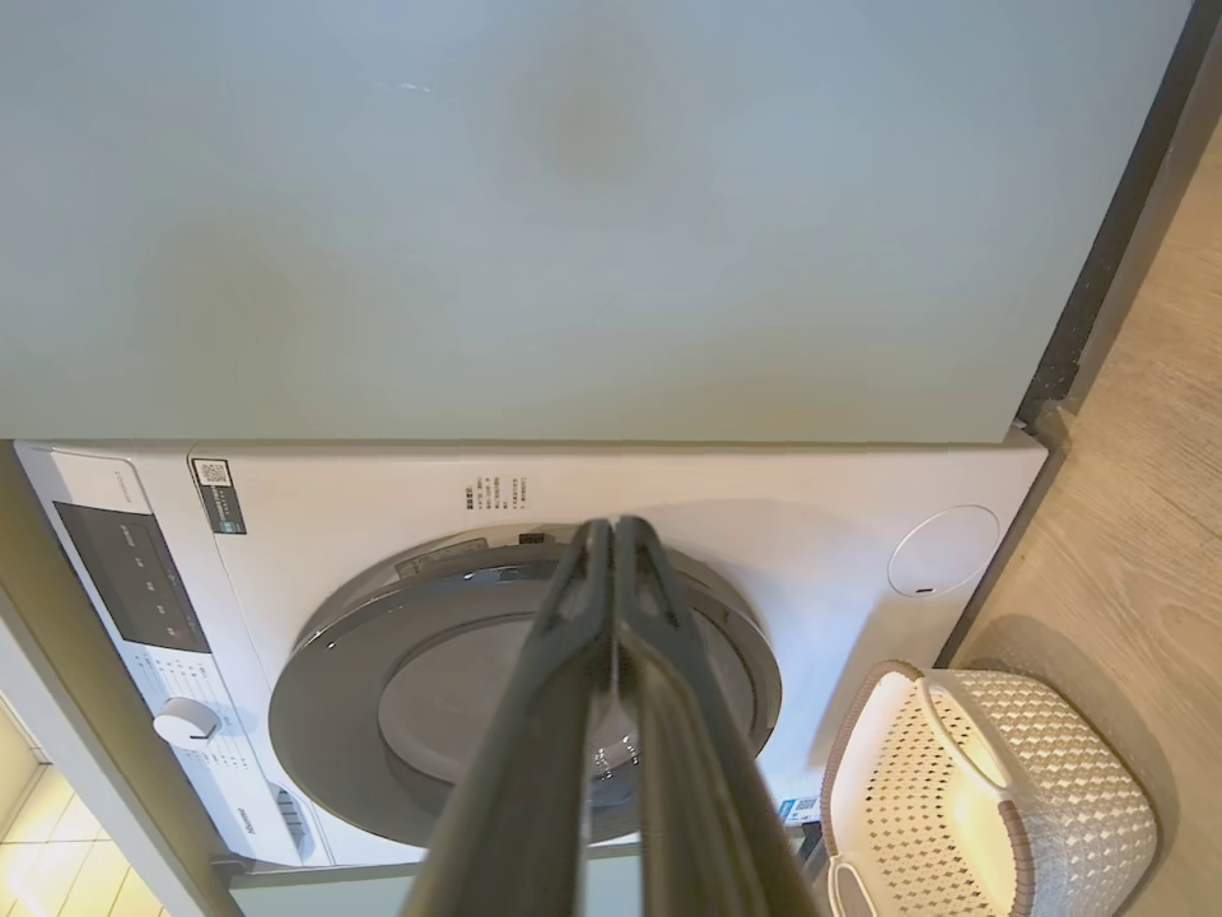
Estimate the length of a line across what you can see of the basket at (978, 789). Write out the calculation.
True size ≈ 30.3 cm
Edge pixels: (824, 789), (1141, 789)
Size in pixels = 1141 - 824 = 317 px
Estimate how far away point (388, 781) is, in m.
0.63
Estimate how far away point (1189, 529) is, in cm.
43.7
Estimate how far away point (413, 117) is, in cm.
33.3
